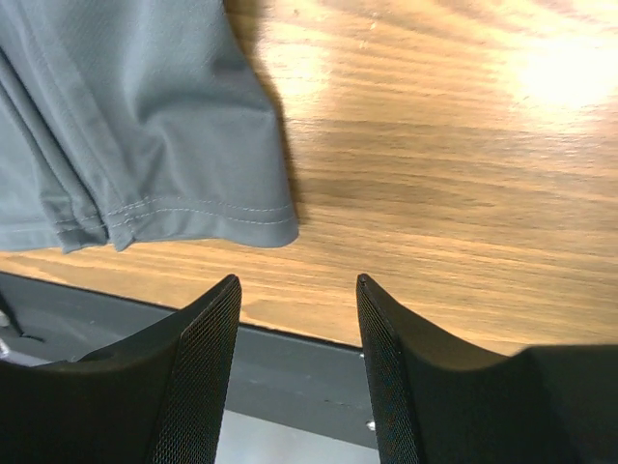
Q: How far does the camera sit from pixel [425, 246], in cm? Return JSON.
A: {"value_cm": 17}
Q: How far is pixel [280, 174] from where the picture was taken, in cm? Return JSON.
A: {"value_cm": 16}
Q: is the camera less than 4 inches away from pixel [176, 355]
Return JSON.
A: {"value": true}
